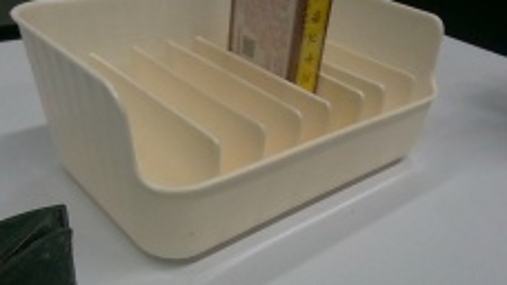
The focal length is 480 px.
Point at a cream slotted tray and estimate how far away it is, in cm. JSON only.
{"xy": [203, 148], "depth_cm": 22.2}
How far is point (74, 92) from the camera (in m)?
0.217
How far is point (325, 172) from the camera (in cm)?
27.2
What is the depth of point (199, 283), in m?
0.231
